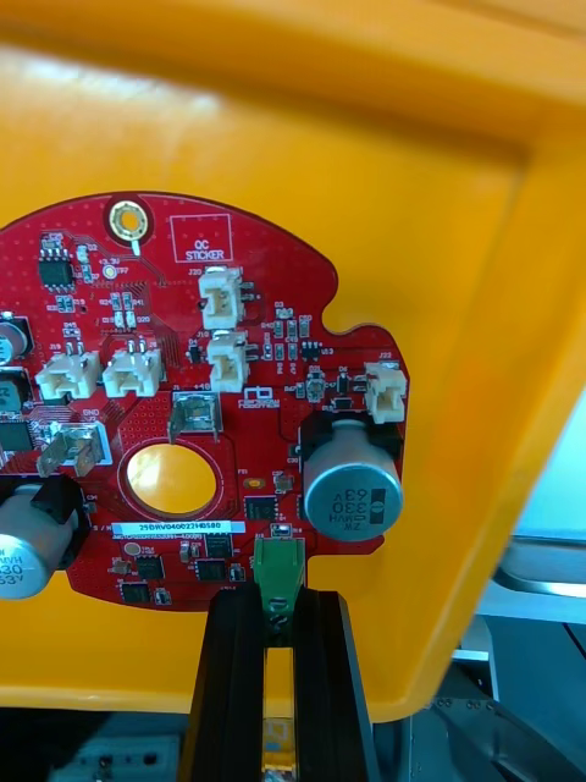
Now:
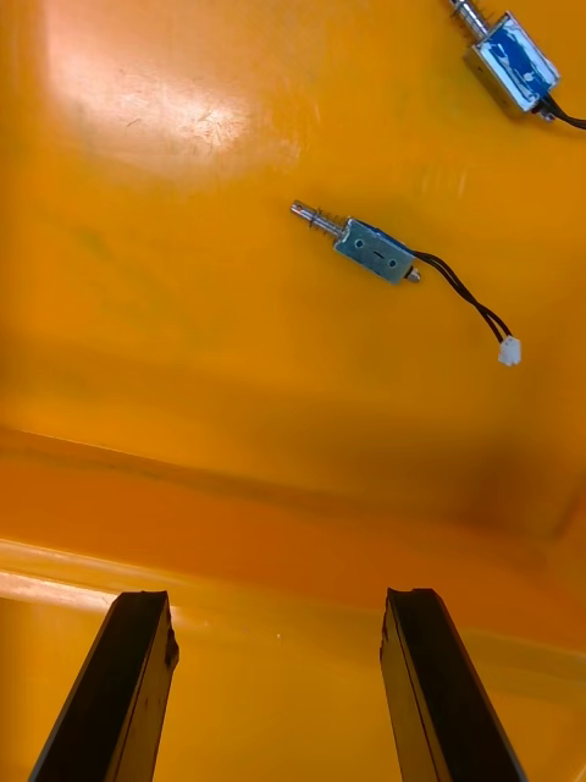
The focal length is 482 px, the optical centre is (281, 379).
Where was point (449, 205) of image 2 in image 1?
out of view
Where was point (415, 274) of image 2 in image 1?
out of view
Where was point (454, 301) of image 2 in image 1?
out of view
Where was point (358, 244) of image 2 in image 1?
out of view
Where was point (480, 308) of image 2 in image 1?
out of view
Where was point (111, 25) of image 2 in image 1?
out of view
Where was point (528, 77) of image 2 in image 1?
out of view
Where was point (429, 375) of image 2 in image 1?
out of view
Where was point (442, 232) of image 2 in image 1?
out of view
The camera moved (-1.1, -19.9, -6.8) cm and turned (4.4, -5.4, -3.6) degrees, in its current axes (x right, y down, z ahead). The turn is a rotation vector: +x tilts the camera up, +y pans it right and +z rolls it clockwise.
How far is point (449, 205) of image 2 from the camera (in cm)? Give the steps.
Same point in image 1: out of view, so can't triangulate
Estimated depth ≈ 19.3 cm
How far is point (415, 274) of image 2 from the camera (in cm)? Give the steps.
Same point in image 1: out of view, so can't triangulate
Estimated depth ≈ 19.7 cm
